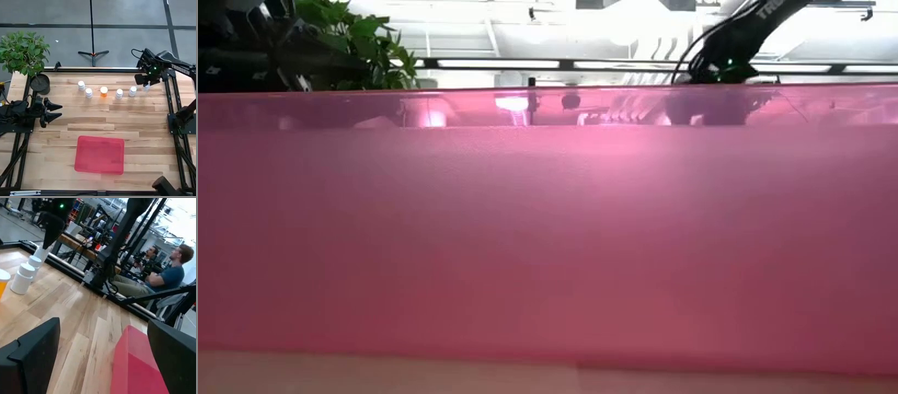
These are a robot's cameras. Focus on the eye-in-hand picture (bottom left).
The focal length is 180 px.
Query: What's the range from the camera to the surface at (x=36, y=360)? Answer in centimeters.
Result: 7.0 cm.
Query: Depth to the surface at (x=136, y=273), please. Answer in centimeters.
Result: 226.6 cm.
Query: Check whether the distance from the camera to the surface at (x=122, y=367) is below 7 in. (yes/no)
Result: No.
